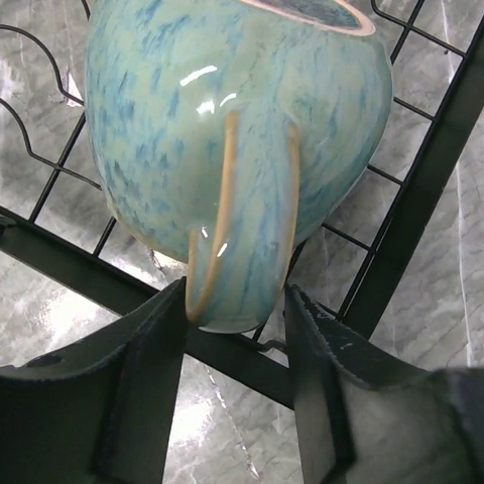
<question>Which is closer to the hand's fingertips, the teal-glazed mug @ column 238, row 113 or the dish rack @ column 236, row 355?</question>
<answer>dish rack</answer>
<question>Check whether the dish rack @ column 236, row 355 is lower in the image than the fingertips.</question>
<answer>yes</answer>
